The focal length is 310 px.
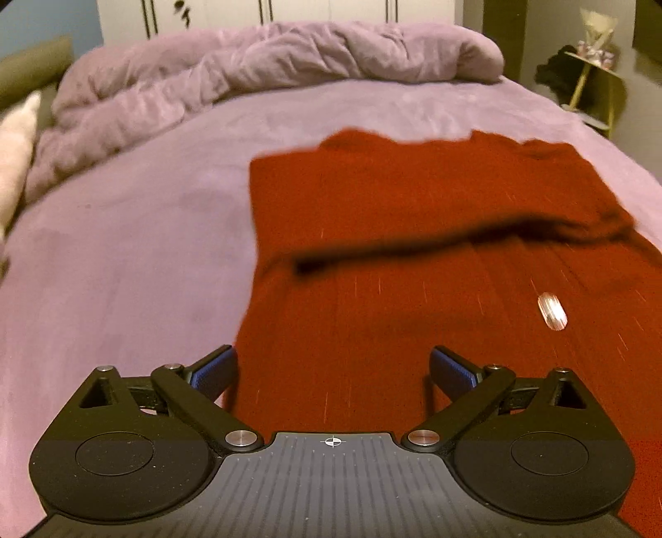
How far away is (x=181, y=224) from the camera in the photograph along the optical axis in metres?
0.307

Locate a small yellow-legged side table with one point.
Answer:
[578,90]

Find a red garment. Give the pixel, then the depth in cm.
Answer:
[413, 256], 21.6 cm

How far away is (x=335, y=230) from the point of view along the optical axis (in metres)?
0.230

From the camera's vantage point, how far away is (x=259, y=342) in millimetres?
166

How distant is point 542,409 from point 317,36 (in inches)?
35.01

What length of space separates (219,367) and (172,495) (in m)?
0.074

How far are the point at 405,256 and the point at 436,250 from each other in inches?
1.03

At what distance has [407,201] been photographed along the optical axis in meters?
0.248

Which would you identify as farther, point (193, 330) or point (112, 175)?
point (112, 175)

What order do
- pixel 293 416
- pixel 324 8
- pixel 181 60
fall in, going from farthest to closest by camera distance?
1. pixel 324 8
2. pixel 181 60
3. pixel 293 416

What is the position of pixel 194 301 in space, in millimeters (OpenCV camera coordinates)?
(-111, 22, 232)

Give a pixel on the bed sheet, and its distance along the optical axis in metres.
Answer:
(123, 256), 0.276 metres

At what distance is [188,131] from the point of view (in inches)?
21.32

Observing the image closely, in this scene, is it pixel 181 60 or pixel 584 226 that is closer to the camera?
pixel 584 226

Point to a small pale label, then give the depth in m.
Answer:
(551, 310), 0.176 m

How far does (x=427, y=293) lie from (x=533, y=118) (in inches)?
24.43

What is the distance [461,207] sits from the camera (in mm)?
234

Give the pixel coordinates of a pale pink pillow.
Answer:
[17, 153]

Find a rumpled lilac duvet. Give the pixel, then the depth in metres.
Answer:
[257, 70], 0.661 metres

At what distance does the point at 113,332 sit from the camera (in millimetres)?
205

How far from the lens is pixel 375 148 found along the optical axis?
0.338m

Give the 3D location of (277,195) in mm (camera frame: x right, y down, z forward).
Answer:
(-54, -77, 290)
